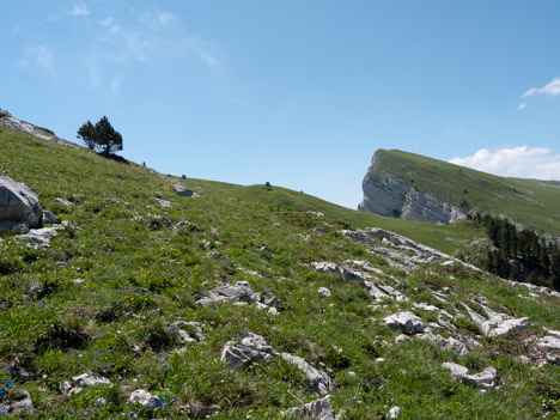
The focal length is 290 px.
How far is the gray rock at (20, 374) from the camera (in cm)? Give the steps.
Edge pixels: (10, 374), (31, 374)
Physical size ≈ 36.0 cm
Apparent size = 31 - 10 = 21 px
Distance = focal length · physical size / apparent size = 290 · 36.0 / 21 = 497.1 cm
